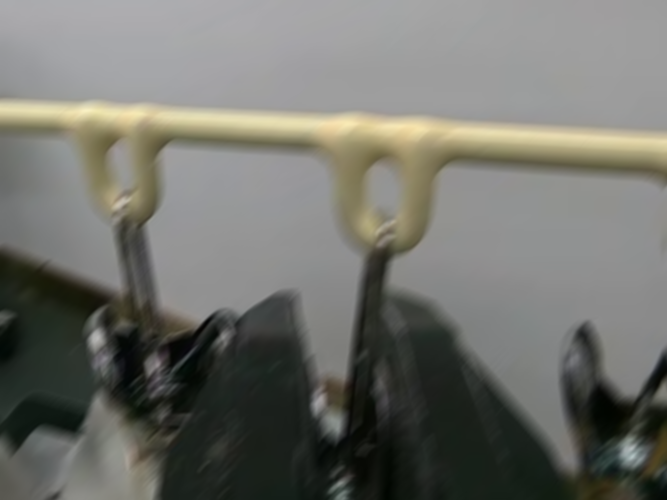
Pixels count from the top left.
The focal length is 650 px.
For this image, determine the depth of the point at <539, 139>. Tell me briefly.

Estimated at 92 mm.

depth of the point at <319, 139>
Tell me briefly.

Estimated at 95 mm.

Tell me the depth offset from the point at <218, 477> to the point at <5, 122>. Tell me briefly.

Roughly 51 mm.

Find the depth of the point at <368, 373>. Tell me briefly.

Its depth is about 85 mm.

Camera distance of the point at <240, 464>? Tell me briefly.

I'd estimate 64 mm.

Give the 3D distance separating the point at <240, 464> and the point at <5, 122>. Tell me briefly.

Around 86 mm, point to point.

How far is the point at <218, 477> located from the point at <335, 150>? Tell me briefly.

Roughly 49 mm.

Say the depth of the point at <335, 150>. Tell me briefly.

Estimated at 93 mm.

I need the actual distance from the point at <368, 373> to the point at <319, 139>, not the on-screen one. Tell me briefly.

Roughly 35 mm in a straight line.

